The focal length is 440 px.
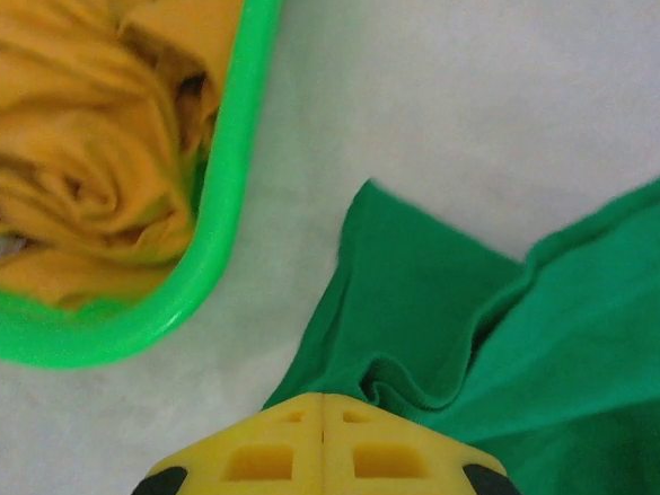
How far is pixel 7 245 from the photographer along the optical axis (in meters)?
0.19

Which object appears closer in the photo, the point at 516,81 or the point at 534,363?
the point at 534,363

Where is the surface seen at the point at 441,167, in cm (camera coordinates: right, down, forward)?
(6.4, -4.6, 25.5)

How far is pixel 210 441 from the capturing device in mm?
70

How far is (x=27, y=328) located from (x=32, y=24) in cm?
14.6

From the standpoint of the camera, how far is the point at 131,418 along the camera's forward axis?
24.6 cm

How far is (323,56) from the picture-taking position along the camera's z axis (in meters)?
0.28

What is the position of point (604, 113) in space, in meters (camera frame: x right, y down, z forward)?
(0.153, -0.075, 0.249)

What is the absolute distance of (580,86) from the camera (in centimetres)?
25.5

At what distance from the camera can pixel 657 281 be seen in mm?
207

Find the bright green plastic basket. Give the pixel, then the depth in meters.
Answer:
[231, 182], 0.165 meters

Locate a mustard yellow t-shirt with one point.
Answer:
(79, 149)

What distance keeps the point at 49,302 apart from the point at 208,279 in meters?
0.08

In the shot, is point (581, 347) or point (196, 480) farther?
point (581, 347)

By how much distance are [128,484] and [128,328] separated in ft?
0.44

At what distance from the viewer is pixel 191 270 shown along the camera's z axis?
0.523 ft

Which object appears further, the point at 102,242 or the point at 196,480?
the point at 102,242

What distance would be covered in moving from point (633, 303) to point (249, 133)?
0.19 meters

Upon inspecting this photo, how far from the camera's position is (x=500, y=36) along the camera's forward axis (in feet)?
0.88
